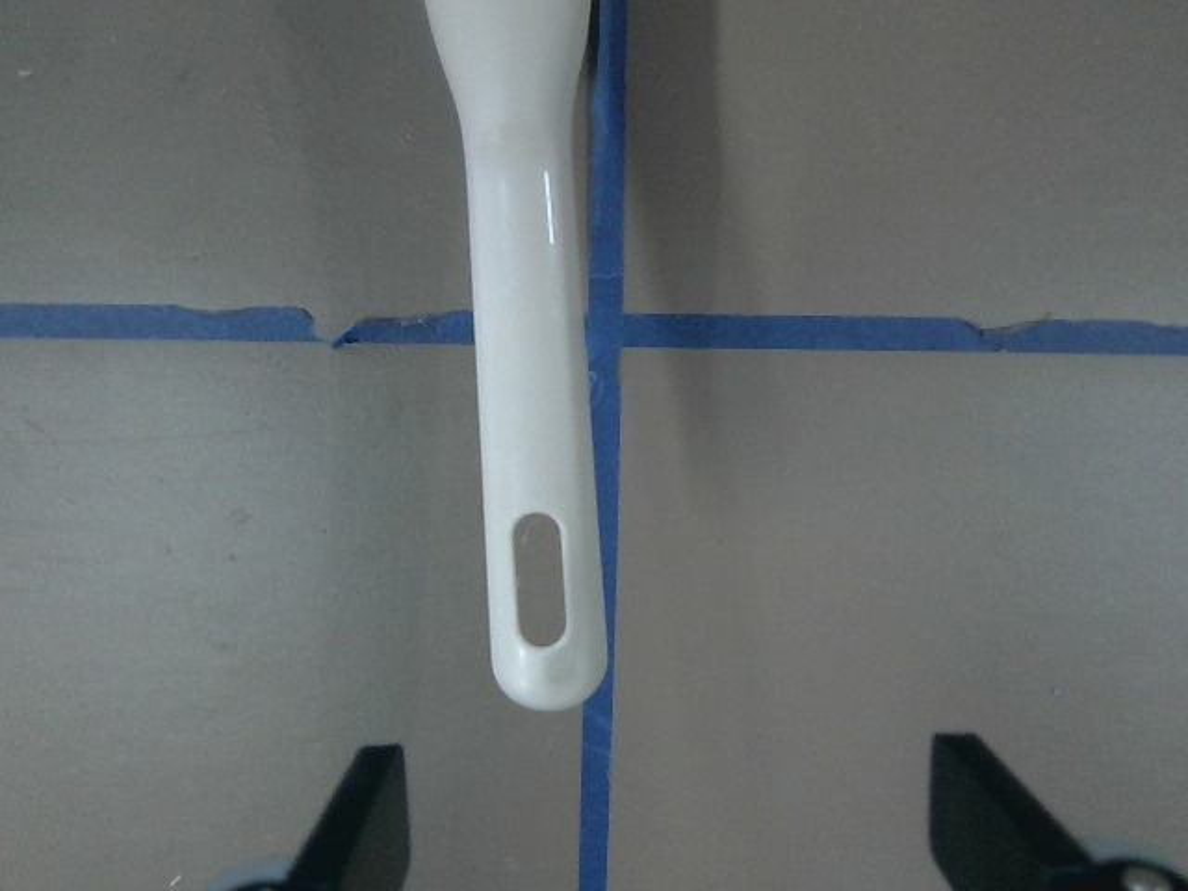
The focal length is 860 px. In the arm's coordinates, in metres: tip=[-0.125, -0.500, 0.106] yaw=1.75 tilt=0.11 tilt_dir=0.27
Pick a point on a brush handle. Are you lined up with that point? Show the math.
Brush handle: pixel (509, 51)
Where the gripper would land: (635, 560)
Error right in the picture ≈ -0.027 m
Error up in the picture ≈ 0.134 m
Picture right, in the arm's axes = (cos(yaw), sin(yaw)) = (cos(1.75), sin(1.75)) = (-0.178, 0.984)
Picture up, in the arm's axes = (-sin(yaw), cos(yaw)) = (-0.984, -0.178)
Move = error right · picture right + error up · picture up = -0.027 · (-0.178, 0.984) + 0.134 · (-0.984, -0.178) = (-0.127, -0.050) m
Target = tip + move = (-0.125, -0.500) + (-0.127, -0.050) = (-0.252, -0.550) m
Distance to move = √((-0.127)² + (-0.050)²) = 0.136 m
Lined up (within 0.02 m)? 0.136 ≥ 0.02, so no
